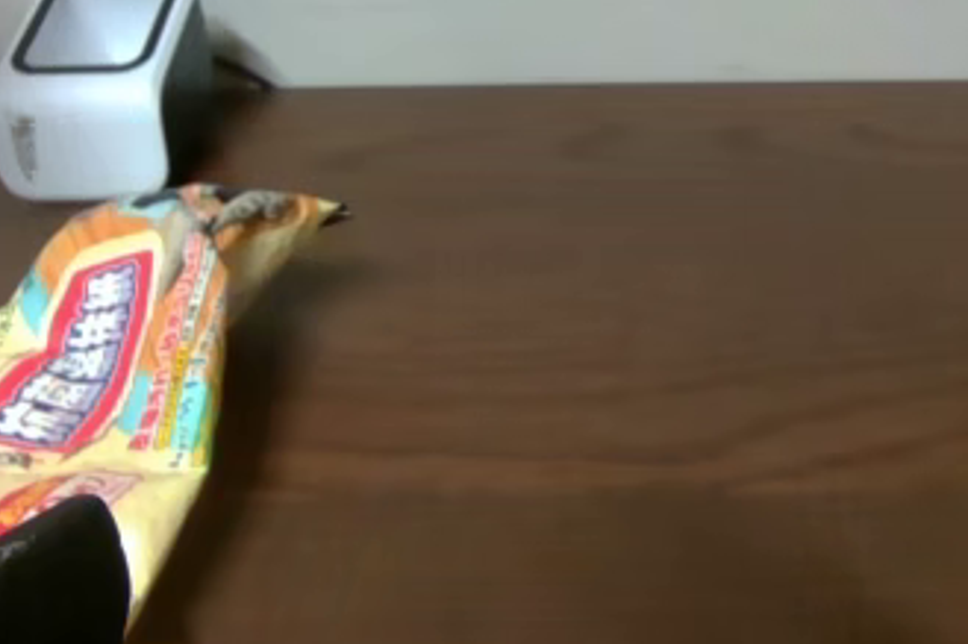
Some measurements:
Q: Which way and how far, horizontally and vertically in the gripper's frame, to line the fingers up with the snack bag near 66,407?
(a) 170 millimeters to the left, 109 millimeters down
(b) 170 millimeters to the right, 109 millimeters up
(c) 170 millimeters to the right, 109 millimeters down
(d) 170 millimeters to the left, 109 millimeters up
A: a
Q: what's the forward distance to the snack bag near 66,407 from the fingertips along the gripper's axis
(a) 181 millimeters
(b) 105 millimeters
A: a
